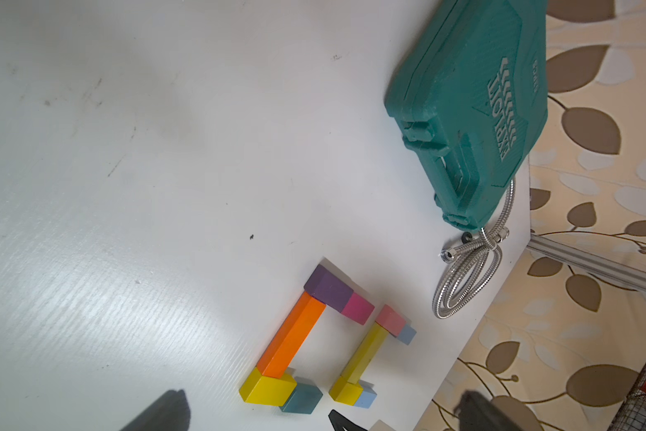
distance left right from fingers to the light blue block at column 407, row 334?
=> right by 13.8 cm
To grab the short yellow block at column 266, row 388, do I steer left or right?
=> left
Could you work out how far sideways the hand has to go to line up with the purple block at column 329, row 287?
=> right by 0.6 cm
I need the distance between the fingertips and the dull teal block at column 302, row 399.
=> 27.1 cm
Is the orange block at column 291, row 334 positioned to the left or right of the gripper in this frame?
=> left
What lateral offset do the fingertips have to make up to be aligned with the magenta block at column 358, row 308?
=> right by 4.3 cm
